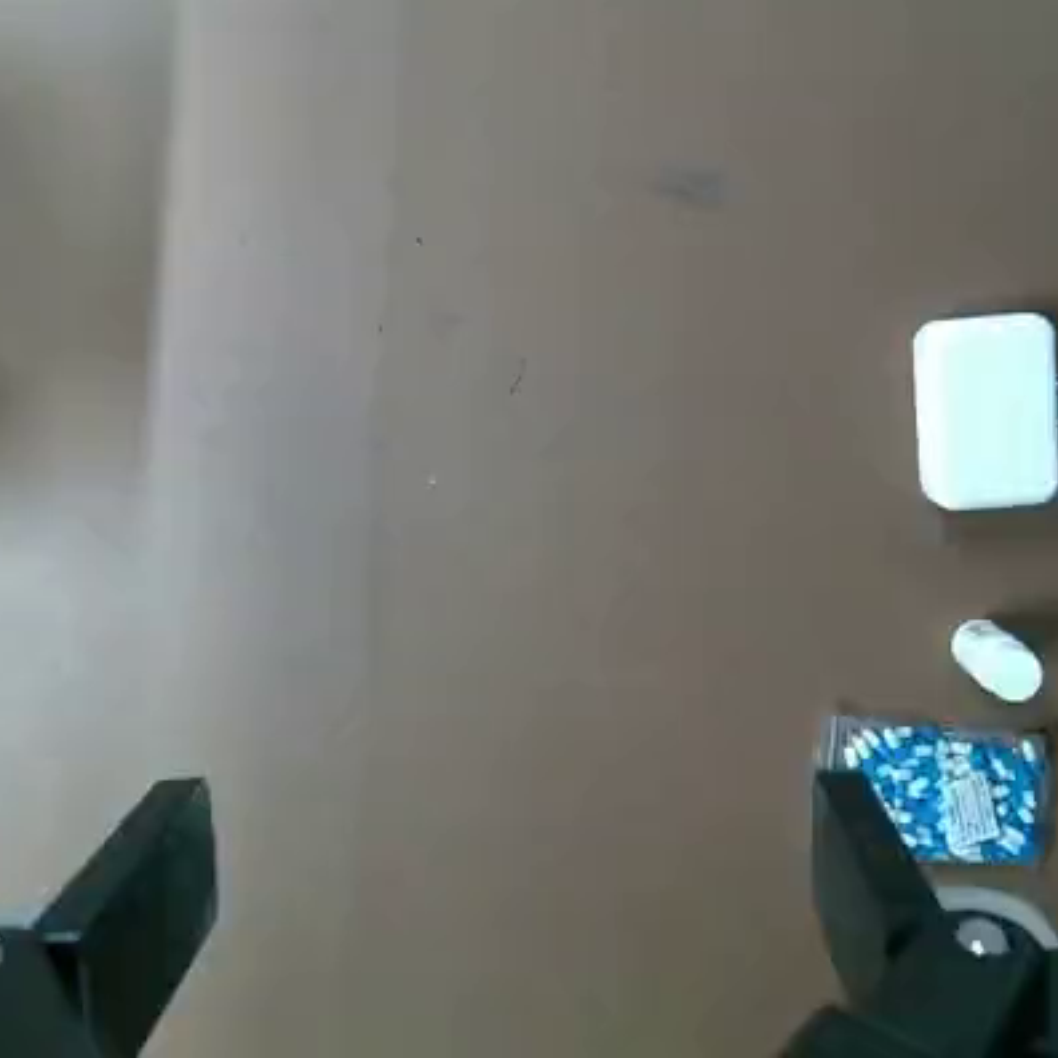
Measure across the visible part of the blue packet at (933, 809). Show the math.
True size ≈ 8.2 cm
Opposite edges: (929, 862), (940, 729)
Size in pixels = √((940 - 929)² + (862 - 729)²) = 133 px
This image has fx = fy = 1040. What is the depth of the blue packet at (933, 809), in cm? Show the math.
Depth = focal length · true size / size in pixels = 1040 · 8.2 / 133 = 64.1 cm
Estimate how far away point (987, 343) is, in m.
0.578
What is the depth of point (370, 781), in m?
0.631
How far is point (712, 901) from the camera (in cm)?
63.9
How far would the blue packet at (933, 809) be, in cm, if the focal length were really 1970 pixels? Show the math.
Depth = focal length · true size / size in pixels = 1970 · 8.2 / 133 = 121.5 cm
